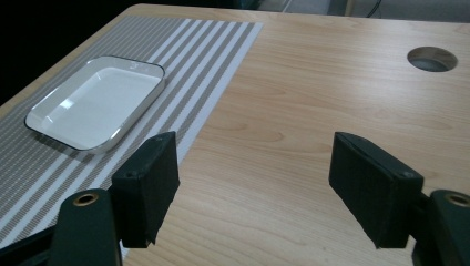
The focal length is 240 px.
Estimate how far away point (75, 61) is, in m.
0.412
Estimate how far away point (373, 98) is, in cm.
26.3
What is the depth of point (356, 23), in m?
0.353
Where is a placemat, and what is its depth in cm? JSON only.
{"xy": [200, 48], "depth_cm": 37.5}
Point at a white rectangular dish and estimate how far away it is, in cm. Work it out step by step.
Pixel: (87, 113)
Opposite edges: (58, 141), (138, 61)
Apparent size = √((138 − 58)² + (141 − 61)²) = 113 px
True size ≈ 14.9 cm
Depth = focal length × true size / apparent size = 240 × 14.9 / 113 = 31.6 cm
